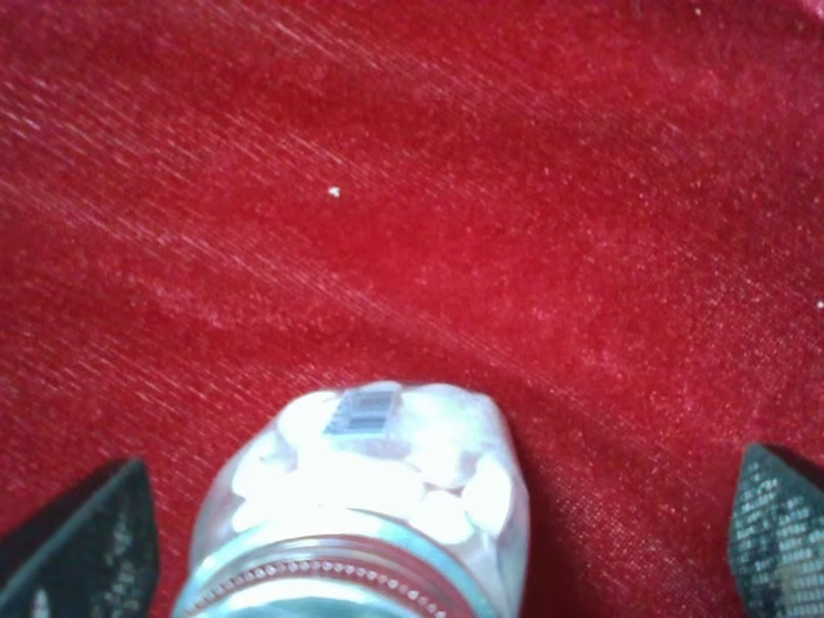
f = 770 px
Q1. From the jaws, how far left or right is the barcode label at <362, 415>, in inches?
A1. left by 0.5

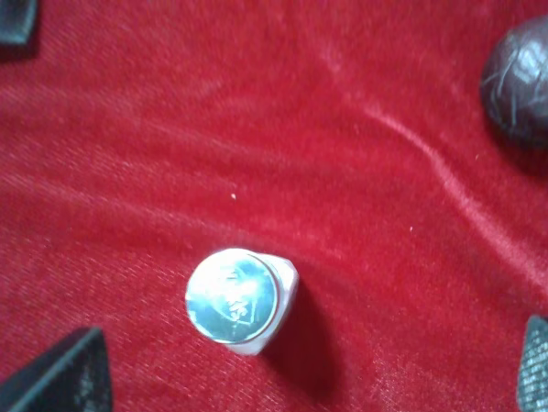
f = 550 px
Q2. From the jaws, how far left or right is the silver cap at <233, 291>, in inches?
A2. left by 0.9

